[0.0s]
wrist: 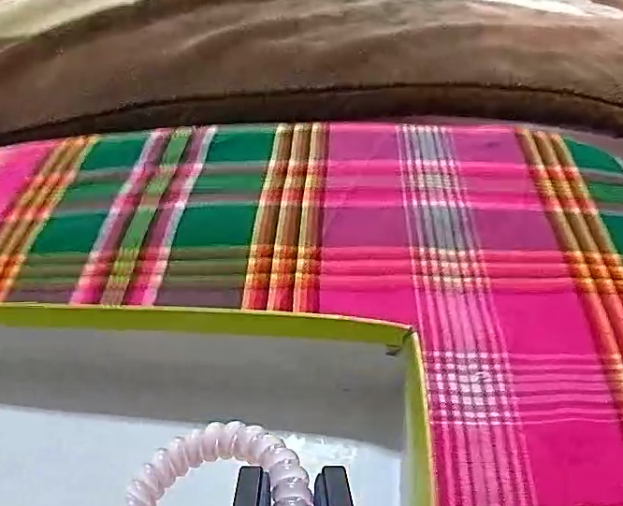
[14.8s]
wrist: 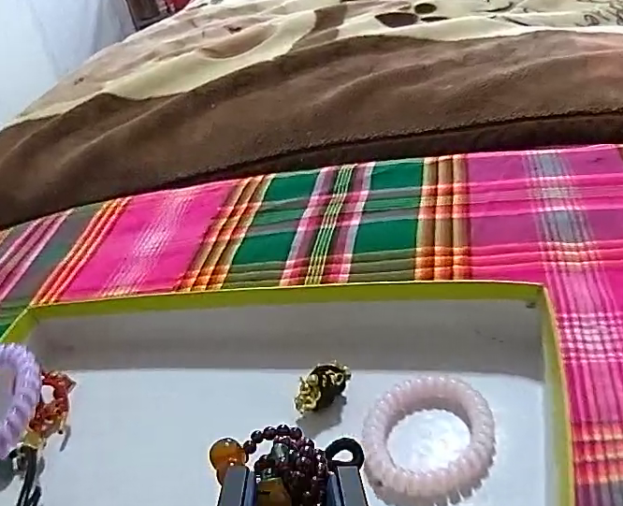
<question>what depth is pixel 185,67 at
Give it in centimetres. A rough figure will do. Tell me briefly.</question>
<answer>93 centimetres or so.</answer>
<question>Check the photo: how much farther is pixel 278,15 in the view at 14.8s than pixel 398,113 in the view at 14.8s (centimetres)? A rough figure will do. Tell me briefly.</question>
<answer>About 56 centimetres further away.</answer>
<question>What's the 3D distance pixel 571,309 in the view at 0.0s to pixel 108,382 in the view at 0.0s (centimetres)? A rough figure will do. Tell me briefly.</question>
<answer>It's about 18 centimetres.</answer>
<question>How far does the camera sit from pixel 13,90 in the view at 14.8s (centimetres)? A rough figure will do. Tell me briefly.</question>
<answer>181 centimetres from the camera.</answer>
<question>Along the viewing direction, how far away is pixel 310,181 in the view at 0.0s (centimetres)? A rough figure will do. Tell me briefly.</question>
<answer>About 29 centimetres from the camera.</answer>
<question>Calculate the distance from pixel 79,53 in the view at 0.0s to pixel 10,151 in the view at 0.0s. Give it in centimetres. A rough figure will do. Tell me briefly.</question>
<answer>They're about 37 centimetres apart.</answer>
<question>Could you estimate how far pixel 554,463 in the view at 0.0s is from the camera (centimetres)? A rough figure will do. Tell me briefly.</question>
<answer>I'd say 17 centimetres.</answer>
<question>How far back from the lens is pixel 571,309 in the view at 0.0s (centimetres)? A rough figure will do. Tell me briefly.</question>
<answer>22 centimetres from the camera.</answer>
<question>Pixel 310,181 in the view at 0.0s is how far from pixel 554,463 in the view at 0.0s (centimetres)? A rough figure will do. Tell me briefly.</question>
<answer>Roughly 18 centimetres.</answer>
